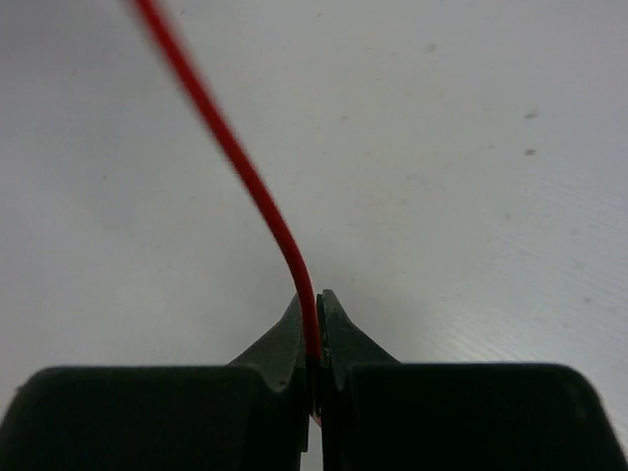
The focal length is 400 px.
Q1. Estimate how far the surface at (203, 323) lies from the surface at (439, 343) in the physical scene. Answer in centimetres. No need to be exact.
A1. Roughly 16 centimetres

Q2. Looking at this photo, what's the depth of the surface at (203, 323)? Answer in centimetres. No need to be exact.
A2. Roughly 28 centimetres

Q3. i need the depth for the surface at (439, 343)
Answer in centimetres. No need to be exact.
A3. Roughly 24 centimetres

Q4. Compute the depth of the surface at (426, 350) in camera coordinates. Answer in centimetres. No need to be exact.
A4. Roughly 24 centimetres

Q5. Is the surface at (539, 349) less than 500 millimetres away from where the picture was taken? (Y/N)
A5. Y

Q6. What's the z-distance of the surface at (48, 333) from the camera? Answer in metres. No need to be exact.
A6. Roughly 0.30 metres

